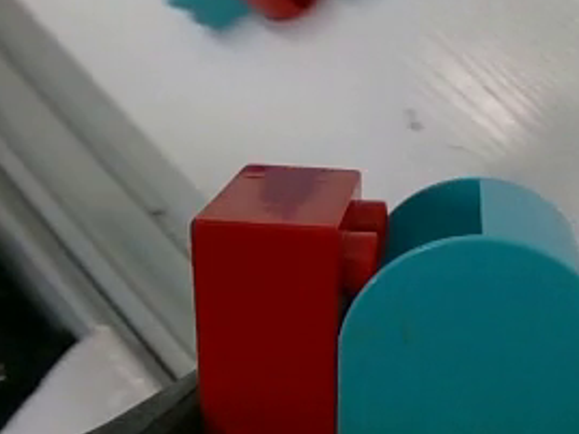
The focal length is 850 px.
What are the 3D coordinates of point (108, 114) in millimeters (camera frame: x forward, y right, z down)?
(405, -79, -45)

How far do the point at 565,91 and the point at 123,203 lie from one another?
20.1cm

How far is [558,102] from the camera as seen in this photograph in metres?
0.300

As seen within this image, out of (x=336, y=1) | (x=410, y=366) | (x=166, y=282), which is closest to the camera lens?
(x=410, y=366)

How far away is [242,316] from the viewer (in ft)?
0.381

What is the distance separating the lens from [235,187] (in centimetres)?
12.6

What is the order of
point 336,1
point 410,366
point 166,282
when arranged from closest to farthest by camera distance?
point 410,366, point 336,1, point 166,282

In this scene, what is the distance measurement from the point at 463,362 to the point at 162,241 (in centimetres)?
28.3

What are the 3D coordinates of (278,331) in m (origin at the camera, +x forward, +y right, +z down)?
(0.115, -0.001, 0.016)

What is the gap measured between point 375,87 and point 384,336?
0.782 feet

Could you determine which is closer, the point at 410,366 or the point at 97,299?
the point at 410,366

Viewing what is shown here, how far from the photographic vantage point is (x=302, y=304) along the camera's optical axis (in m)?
0.113

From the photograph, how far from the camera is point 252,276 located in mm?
114

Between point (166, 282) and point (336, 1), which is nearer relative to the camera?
point (336, 1)

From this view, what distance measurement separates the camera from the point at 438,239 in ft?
0.365

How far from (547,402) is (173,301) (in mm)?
279

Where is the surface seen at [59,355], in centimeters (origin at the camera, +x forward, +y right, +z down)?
(38.2, -9.6, 6.0)

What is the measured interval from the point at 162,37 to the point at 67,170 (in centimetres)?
7.6

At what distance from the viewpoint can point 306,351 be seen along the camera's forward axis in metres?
0.115

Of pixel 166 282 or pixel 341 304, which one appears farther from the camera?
pixel 166 282

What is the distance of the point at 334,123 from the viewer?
0.344 m

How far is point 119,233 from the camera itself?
1.297 feet
